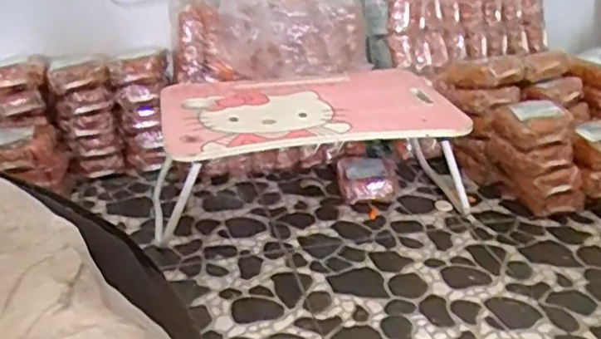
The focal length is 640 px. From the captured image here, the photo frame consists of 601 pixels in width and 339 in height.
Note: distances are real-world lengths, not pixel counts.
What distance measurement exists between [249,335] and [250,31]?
567 mm

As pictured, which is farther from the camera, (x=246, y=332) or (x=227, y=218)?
(x=227, y=218)

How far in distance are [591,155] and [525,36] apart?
373 mm

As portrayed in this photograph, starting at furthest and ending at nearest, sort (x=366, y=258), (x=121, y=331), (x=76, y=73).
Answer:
1. (x=76, y=73)
2. (x=366, y=258)
3. (x=121, y=331)

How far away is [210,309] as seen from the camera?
1096 millimetres

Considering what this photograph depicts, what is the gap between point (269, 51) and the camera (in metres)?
1.33

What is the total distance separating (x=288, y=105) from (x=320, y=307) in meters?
0.40

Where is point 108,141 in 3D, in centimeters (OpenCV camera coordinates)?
(-43.3, -6.3, 144.2)

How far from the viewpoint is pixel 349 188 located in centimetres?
138.3

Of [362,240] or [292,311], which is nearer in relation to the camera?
[292,311]

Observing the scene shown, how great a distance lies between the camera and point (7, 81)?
4.076 ft

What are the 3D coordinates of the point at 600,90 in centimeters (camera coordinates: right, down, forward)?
(65.3, -17.1, 139.2)

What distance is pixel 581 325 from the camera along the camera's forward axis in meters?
1.05

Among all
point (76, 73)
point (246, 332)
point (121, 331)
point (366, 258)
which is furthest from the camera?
point (76, 73)

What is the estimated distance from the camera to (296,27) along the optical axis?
1353 millimetres

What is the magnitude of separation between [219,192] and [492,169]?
0.62m

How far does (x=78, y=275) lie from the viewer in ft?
2.11

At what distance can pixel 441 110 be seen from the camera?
119.5 cm

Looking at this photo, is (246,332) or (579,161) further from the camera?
(579,161)

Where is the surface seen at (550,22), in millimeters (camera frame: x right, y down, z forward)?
(683, -402, 1746)

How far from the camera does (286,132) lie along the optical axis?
118.6cm

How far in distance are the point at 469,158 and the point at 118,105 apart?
797 millimetres

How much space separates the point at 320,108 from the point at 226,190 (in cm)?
33.9
